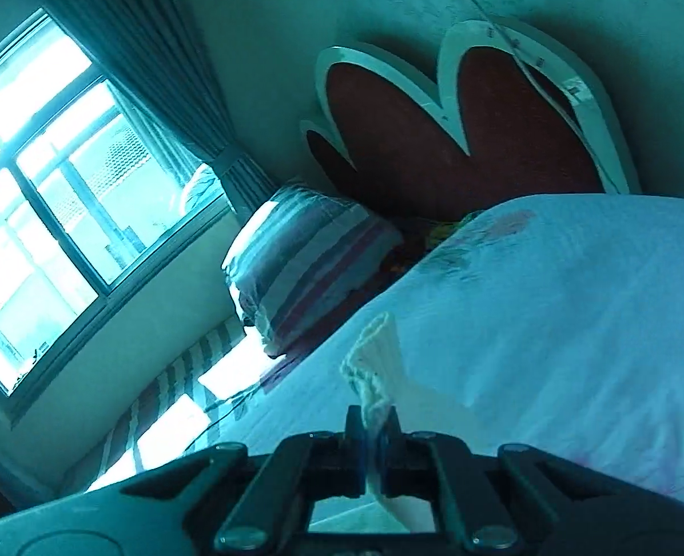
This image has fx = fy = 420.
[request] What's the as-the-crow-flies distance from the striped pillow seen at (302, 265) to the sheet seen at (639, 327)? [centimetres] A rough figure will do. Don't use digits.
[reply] One hundred four centimetres
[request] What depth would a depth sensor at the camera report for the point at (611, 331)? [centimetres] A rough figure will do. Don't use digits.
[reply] Twenty-two centimetres
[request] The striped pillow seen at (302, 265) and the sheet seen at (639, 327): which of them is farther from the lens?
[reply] The striped pillow
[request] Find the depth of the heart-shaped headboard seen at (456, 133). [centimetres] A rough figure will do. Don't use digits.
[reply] Ninety centimetres
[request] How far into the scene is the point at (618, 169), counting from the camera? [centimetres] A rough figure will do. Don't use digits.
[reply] Fifty-seven centimetres
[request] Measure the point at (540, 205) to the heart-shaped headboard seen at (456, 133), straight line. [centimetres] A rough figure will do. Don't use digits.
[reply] Fifty-eight centimetres
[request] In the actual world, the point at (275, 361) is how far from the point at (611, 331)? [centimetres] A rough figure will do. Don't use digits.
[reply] One hundred nine centimetres
